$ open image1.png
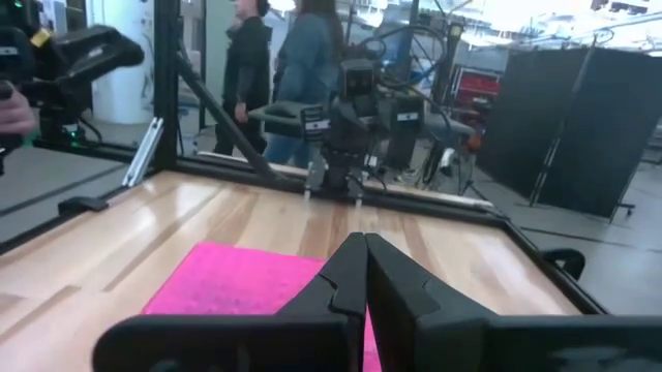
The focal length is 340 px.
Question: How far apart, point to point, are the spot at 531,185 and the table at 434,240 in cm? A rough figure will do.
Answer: Estimated: 368 centimeters.

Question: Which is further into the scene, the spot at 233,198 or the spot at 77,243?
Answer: The spot at 233,198, I'd say.

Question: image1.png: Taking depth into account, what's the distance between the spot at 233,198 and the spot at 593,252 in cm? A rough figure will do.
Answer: About 330 centimeters apart.

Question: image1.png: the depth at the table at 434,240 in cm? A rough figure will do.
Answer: About 60 centimeters.

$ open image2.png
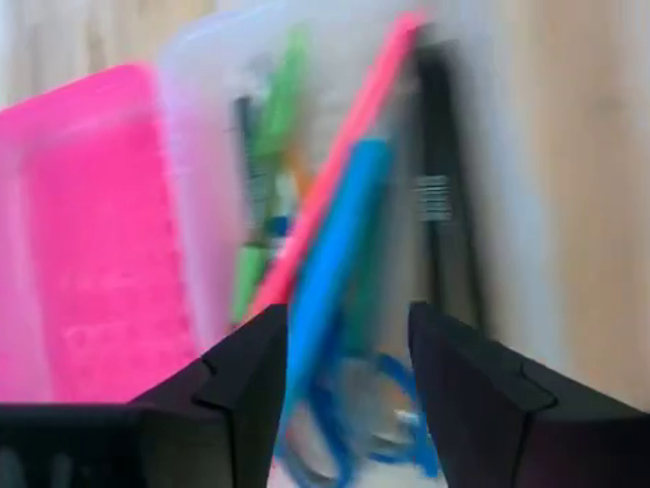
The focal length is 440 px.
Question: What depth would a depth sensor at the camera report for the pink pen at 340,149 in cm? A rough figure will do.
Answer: 18 centimeters from the camera.

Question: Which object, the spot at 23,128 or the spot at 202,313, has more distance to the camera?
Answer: The farther one is the spot at 23,128.

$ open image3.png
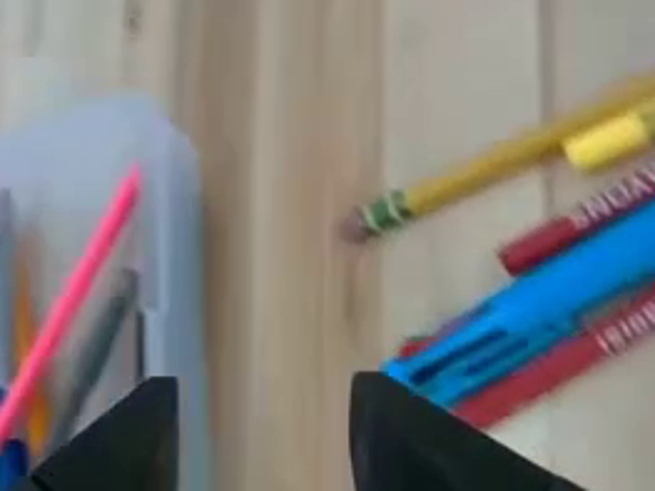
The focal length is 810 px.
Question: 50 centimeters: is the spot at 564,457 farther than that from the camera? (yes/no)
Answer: No.

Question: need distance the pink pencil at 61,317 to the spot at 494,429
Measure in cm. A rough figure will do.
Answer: The distance is about 14 centimeters.

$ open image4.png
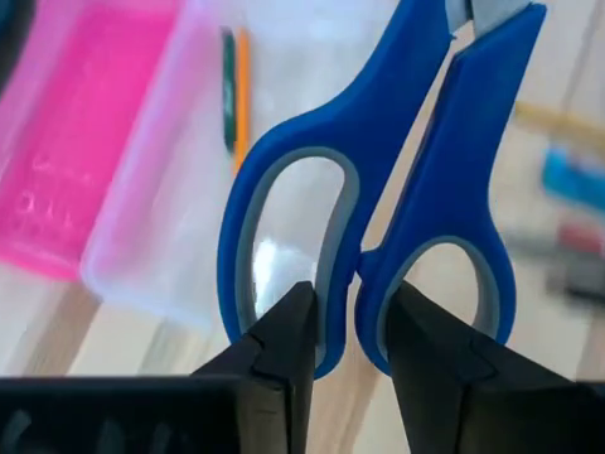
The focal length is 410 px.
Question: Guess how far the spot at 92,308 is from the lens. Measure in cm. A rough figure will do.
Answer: It's roughly 26 centimeters from the lens.

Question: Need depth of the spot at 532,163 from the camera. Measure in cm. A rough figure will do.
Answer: Roughly 22 centimeters from the viewpoint.

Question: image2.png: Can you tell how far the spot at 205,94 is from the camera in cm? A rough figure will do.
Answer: That's 20 centimeters.

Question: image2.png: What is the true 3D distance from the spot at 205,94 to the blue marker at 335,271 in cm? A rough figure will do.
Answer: Around 10 centimeters.

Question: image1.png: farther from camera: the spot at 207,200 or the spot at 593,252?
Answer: My answer is the spot at 593,252.

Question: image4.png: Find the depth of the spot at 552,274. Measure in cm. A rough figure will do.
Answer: It's roughly 21 centimeters from the lens.

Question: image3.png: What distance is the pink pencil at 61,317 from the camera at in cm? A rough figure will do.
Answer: The depth is 26 centimeters.

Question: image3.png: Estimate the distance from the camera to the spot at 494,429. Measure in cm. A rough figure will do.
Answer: Its depth is about 21 centimeters.

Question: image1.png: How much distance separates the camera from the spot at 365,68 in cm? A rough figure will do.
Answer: Close to 49 centimeters.

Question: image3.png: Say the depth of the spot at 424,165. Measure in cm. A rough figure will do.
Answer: 23 centimeters from the camera.

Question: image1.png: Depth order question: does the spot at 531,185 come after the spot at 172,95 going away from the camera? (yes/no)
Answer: Yes.

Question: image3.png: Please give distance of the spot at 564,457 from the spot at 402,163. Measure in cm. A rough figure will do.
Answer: The distance is about 9 centimeters.

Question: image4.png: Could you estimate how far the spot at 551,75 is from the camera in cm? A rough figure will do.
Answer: Looks like 23 centimeters.

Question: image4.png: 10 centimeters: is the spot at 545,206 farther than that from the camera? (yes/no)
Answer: Yes.

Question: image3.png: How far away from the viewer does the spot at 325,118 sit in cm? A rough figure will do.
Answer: Estimated at 25 centimeters.

